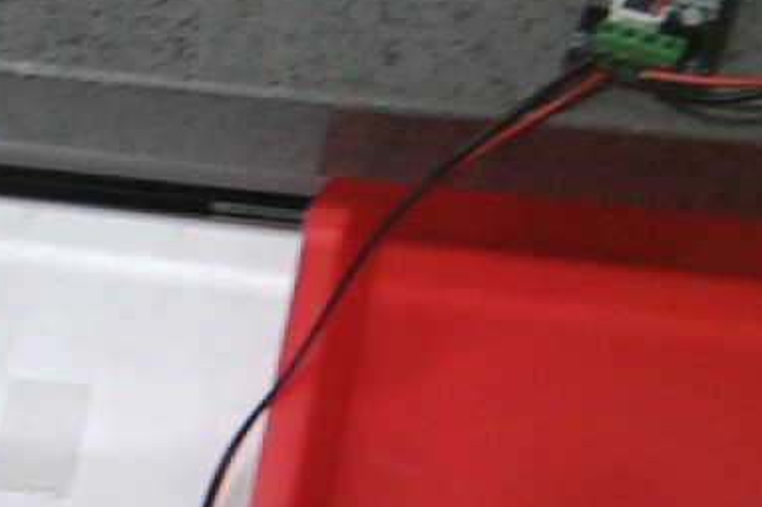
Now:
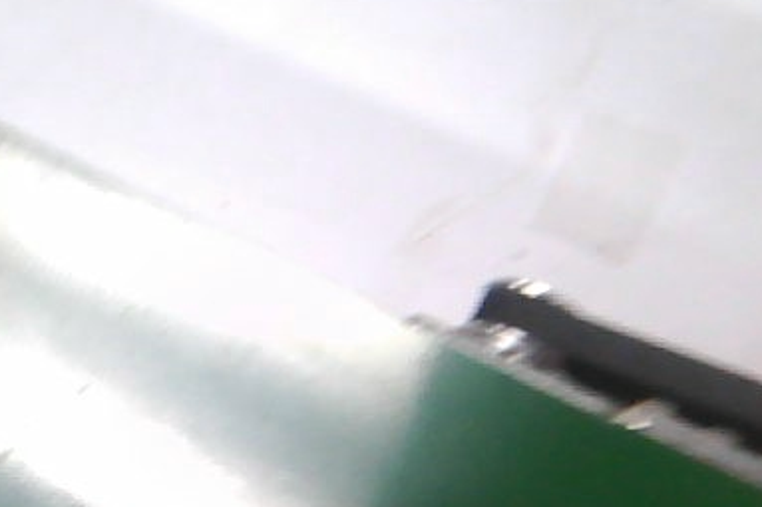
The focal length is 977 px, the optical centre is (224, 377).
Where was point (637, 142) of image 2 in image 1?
[55, 397]
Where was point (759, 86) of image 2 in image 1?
[135, 328]
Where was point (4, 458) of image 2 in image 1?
out of view
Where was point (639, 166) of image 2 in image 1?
[60, 415]
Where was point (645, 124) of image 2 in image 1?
[58, 381]
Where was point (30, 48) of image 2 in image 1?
out of view
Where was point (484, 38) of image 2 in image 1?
out of view
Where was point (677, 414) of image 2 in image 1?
out of view
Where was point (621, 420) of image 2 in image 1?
out of view
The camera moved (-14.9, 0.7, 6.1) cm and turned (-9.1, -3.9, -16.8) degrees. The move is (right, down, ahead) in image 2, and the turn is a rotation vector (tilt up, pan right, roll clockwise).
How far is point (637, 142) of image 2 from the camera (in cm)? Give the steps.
Same point in image 1: (55, 397)
Lens distortion: small
With the camera's turn undone = (55, 397) rotated by (9.1, 3.9, 16.8) degrees = (144, 203)
Shift in x = 144 - 637 = -493 px
Pixels from centre = 144 - 224 = -80 px
Depth = (focal length * move right - pixels from centre * move ahead) / shift = (977 * (-14.9) - (-80) * 6.1) / (-493) = (-14557.3 - (-488)) / (-493) = -14069.3 / (-493) = 28.5 cm
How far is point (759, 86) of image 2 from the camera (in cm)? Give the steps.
Same point in image 1: (135, 328)
Lens distortion: small
With the camera's turn undone = (135, 328) rotated by (9.1, 3.9, 16.8) degrees = (241, 158)
Shift in x = 241 - 759 = -518 px
Pixels from centre = 241 - 224 = 17 px
Depth = (focal length * move right - pixels from centre * move ahead) / shift = (977 * (-14.9) - 17 * 6.1) / (-518) = (-14557.3 - 103.7) / (-518) = -14661 / (-518) = 28.3 cm
